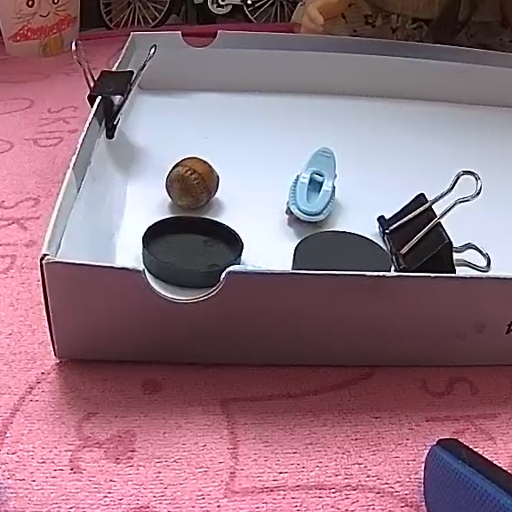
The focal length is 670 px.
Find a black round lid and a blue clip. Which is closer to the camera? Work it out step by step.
Black round lid: pixel (185, 252), depth ≈ 22.5 cm
Blue clip: pixel (314, 187), depth ≈ 25.5 cm
Comparison: 22.5 < 25.5
Closer: black round lid
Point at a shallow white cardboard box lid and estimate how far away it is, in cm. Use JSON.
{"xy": [407, 115], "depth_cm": 34.1}
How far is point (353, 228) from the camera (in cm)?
24.8
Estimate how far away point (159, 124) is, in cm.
31.9
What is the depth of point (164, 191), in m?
0.263
